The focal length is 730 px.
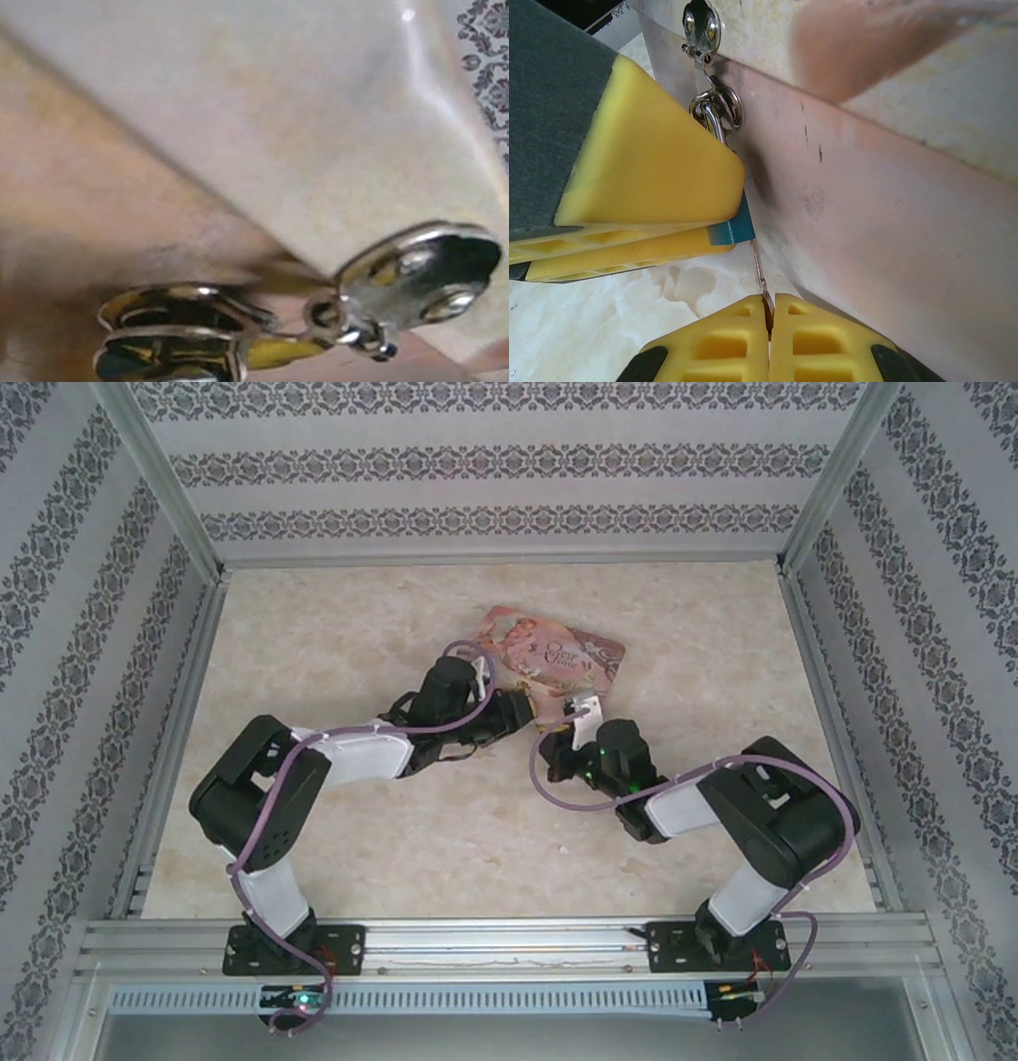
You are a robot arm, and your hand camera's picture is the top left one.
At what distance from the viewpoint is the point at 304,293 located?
2.87 inches

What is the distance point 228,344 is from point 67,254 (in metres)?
0.018

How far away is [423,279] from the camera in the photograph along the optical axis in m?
0.069

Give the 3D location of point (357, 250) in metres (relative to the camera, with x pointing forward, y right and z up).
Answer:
(0.067, 0.009, -0.005)

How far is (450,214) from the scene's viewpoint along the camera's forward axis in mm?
65

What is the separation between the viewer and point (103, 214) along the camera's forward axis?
5.8 cm

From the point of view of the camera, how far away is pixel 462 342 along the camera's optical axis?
0.311 ft

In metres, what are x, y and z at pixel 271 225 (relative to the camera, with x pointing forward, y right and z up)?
(0.062, 0.001, -0.003)

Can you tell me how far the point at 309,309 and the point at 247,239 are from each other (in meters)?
0.014

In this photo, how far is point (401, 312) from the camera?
0.241 ft

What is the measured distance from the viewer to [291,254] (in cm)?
6.6

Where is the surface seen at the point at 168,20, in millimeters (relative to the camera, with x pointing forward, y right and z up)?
(43, -5, 10)

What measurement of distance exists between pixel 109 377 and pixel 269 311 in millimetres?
18

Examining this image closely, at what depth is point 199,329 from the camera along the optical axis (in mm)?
67

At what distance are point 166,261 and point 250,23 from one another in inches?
1.12

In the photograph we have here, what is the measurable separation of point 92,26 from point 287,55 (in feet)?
0.040

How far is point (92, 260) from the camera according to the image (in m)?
0.064
